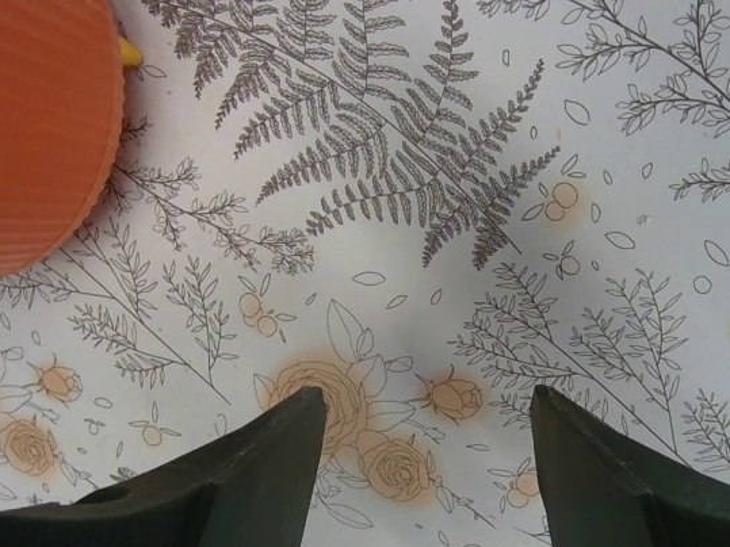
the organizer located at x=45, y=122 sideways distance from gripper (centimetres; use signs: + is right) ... -10.7
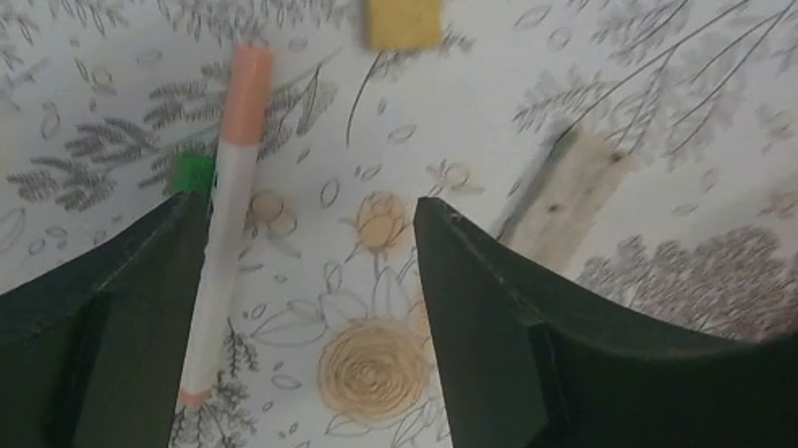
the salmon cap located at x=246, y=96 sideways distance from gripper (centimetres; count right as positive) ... -2.0
